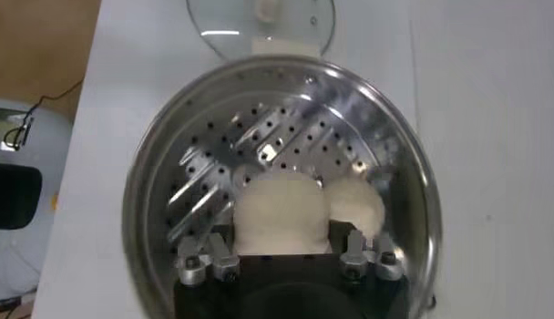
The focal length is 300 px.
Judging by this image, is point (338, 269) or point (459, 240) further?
point (459, 240)

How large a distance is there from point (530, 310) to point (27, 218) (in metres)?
1.186

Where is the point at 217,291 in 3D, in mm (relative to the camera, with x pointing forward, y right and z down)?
(144, -29, 64)

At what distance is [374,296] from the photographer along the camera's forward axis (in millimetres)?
138

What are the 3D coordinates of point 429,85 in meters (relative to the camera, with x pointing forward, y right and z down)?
(0.618, 0.314, -0.152)

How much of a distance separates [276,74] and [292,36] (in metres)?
0.285

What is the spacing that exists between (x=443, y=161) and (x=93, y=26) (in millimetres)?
1436

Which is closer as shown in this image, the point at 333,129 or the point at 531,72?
the point at 333,129

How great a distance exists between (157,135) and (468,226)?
0.576 metres

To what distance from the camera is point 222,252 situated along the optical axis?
0.162m

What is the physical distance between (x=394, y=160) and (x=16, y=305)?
1096mm

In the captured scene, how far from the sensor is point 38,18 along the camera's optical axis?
4.067ft

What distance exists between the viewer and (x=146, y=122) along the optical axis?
469 mm

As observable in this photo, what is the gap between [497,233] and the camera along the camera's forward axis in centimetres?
57.3

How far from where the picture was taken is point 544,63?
715 millimetres

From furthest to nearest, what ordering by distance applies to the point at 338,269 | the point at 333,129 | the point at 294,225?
the point at 333,129 > the point at 294,225 > the point at 338,269

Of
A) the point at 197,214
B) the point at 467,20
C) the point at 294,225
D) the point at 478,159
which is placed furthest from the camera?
the point at 467,20

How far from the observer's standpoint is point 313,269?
15.5 cm

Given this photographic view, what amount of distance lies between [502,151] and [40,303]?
840 millimetres

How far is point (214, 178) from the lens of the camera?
327mm

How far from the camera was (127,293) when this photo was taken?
0.409 m

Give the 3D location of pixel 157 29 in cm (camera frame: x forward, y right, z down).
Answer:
(50.8, -20.4, -22.0)

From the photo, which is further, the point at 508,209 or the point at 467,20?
the point at 467,20
